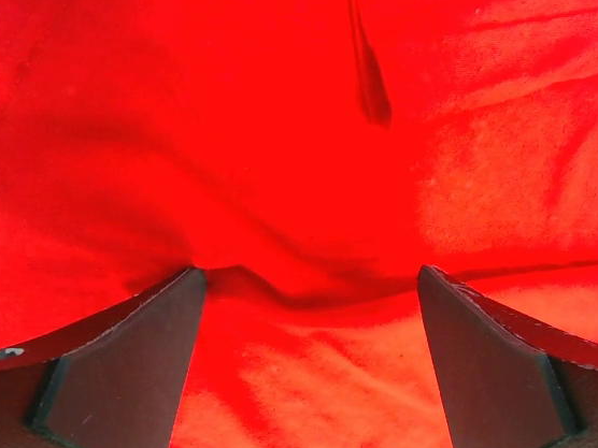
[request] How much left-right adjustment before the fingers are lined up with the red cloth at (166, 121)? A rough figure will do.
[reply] Close to 44 millimeters left.
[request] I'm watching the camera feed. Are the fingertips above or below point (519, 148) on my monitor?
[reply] In the photo, the fingertips are below point (519, 148).
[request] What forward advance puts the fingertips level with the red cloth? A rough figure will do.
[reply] The red cloth: 26 millimeters.
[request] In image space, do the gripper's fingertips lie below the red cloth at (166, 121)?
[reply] Yes.
